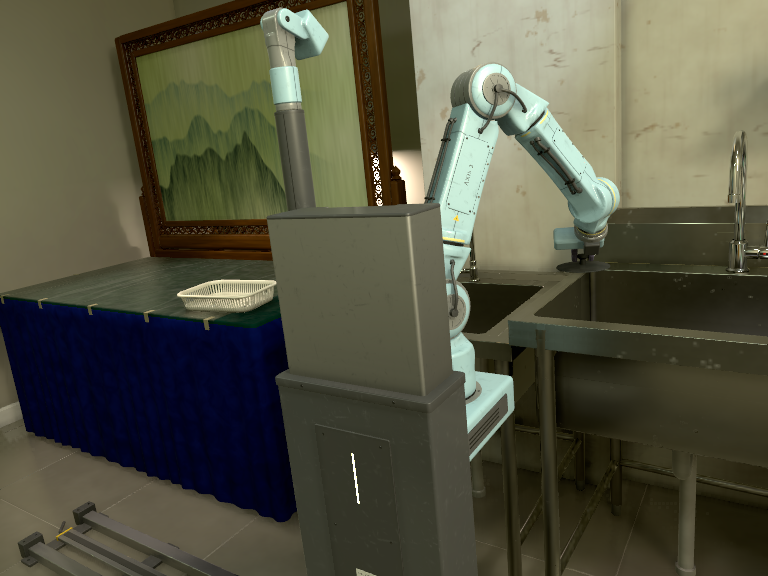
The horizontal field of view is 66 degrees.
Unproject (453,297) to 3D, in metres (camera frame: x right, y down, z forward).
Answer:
(0.126, 0.017, 1.067)

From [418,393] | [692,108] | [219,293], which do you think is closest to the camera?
[418,393]

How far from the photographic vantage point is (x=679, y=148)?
1.809 meters

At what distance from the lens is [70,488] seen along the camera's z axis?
250.6 cm

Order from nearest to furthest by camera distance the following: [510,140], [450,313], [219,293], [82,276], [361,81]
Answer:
[450,313] → [510,140] → [219,293] → [361,81] → [82,276]

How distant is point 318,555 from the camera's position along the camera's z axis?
1.035m

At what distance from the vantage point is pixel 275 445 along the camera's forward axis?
2.044 meters

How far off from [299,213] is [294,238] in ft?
0.134

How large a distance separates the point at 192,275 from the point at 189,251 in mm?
627

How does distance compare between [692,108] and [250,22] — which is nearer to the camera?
[692,108]

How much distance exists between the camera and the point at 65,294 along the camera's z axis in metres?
2.749

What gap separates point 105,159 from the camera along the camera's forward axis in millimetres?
3639

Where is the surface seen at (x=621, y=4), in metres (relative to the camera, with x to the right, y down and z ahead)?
(0.722, -0.862, 1.795)

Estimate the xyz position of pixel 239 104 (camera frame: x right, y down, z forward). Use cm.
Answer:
(-73.8, -93.7, 301.4)

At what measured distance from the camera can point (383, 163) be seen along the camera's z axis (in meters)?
2.616

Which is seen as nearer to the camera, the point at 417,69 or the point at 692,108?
the point at 692,108

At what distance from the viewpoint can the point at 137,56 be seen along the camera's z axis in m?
3.317

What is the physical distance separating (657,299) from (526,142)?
751mm

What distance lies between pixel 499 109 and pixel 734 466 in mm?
1596

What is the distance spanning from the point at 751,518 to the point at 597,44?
5.181 feet

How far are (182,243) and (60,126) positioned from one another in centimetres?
95.1

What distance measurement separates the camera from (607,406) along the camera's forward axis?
1289mm

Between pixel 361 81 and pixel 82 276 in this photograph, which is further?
pixel 82 276
